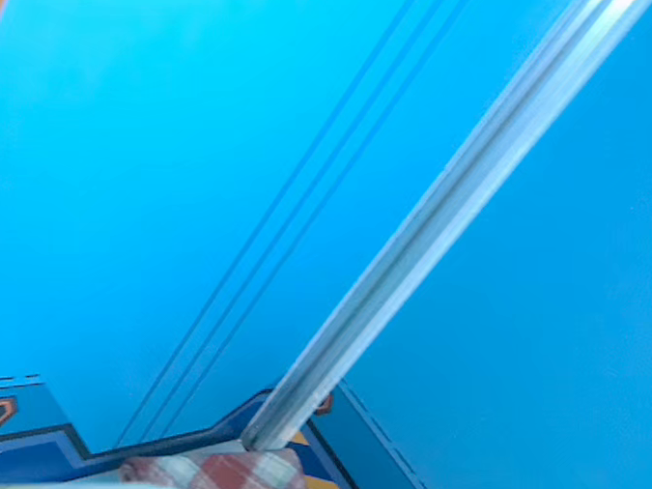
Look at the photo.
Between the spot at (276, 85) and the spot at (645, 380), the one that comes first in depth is the spot at (276, 85).
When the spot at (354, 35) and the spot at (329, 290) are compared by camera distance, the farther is the spot at (329, 290).
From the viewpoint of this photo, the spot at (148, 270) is 552 mm away.
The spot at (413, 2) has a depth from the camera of 550 mm.
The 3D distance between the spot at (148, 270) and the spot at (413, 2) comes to 309 mm.
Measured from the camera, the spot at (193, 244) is 572 mm away.
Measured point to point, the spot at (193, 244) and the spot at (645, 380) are 473 mm apart.
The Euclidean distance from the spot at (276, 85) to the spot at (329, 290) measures 358 mm.
